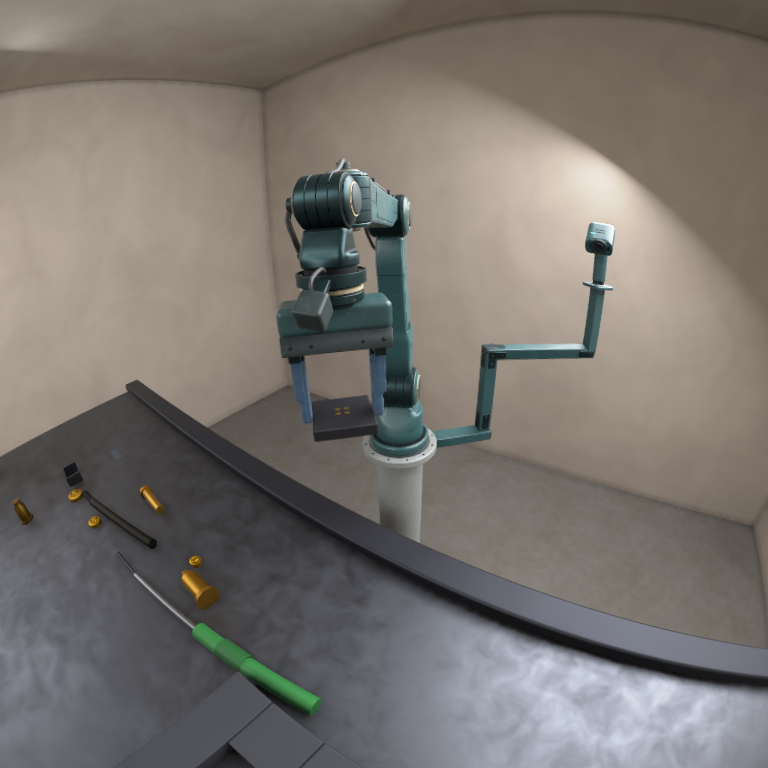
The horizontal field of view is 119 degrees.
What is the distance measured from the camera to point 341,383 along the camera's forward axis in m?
2.868

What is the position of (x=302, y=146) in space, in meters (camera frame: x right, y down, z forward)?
(-0.577, -1.683, 2.196)

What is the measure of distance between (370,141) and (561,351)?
1.844m

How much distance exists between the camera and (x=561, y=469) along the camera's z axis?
203.7cm

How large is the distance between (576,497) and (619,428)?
0.460 meters

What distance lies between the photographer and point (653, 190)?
120.2cm

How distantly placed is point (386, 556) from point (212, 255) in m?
2.430

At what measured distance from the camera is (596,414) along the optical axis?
179.1 cm

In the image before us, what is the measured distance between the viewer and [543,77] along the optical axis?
123.9 centimetres

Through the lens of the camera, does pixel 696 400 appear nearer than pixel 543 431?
Yes

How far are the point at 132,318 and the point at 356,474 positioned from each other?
1750 mm

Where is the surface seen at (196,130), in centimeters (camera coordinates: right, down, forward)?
(-129.4, -174.9, 189.2)

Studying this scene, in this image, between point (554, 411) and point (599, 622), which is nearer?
point (599, 622)

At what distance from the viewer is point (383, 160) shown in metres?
1.927

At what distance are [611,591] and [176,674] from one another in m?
1.668

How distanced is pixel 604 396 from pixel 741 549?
129.1cm

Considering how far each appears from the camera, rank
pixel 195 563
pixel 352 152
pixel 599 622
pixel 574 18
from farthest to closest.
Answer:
pixel 352 152
pixel 574 18
pixel 195 563
pixel 599 622

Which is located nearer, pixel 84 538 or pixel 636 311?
pixel 84 538

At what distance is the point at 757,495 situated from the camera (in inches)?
49.94

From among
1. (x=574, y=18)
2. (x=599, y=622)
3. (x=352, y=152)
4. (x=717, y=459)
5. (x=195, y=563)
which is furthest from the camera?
(x=352, y=152)

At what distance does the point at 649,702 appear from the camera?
1.094ft

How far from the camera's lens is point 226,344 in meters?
2.647

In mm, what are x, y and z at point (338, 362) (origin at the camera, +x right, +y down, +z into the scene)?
(-347, -164, 2798)
